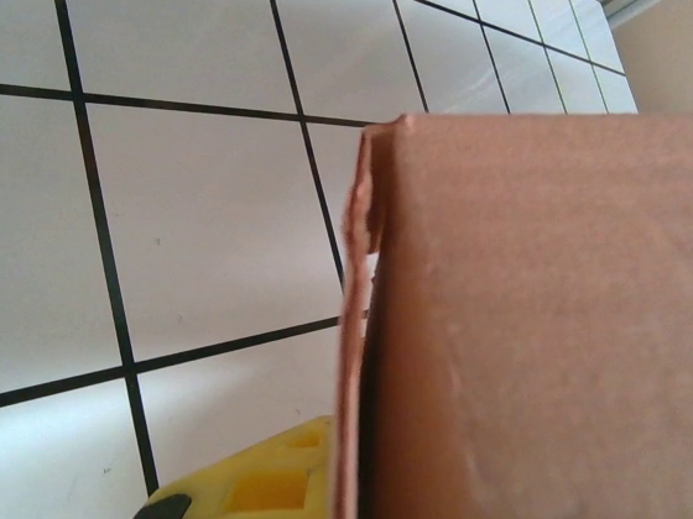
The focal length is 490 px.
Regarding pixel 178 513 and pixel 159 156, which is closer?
pixel 178 513

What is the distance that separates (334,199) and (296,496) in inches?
7.15

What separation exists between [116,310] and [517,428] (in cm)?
15.0

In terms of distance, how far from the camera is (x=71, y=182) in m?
0.167

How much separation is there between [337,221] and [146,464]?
13.1 cm

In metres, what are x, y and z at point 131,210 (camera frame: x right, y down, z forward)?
(-0.078, -0.018, 0.178)

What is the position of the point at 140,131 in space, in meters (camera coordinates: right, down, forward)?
(-0.079, -0.049, 0.188)

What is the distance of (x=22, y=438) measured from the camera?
0.460 ft

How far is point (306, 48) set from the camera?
0.839ft

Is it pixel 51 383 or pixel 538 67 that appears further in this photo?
pixel 538 67

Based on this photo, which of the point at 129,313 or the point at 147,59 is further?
the point at 147,59

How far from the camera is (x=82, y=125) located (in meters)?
0.174

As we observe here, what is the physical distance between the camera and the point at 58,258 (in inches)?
6.24

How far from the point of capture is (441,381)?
2.14 inches

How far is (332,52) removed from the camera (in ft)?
0.877

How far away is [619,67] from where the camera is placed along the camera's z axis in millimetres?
569

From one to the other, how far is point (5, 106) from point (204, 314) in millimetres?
96

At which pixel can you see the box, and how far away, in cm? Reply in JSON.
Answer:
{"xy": [543, 361], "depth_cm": 5.5}
